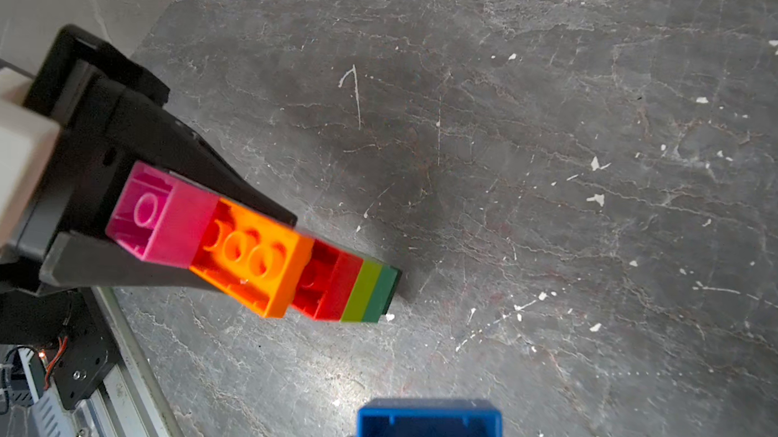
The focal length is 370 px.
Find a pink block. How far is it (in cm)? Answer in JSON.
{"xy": [164, 211], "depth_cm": 14.9}
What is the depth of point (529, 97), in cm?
29.2
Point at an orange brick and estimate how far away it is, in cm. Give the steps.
Position in the image: (252, 255)
Edges: (234, 297), (269, 219)
Size in pixels = √((269 − 234)² + (297 − 219)²) = 85 px
True size ≈ 3.3 cm
Distance from the camera = focal length × true size ÷ size in pixels = 370 × 3.3 ÷ 85 = 14.4 cm
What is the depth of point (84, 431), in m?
0.357
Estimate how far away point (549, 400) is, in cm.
23.6
